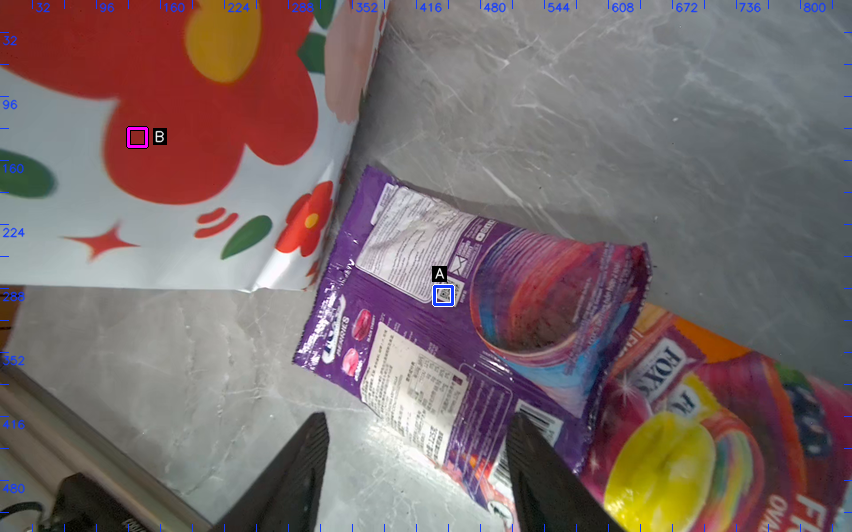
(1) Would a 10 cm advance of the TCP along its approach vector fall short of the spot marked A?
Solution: No.
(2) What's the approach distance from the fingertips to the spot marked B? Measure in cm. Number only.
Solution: 3.2
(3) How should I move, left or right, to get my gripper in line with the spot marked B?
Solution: left
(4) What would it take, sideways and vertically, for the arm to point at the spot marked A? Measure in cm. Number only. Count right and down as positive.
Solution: [+1.5, -0.4]
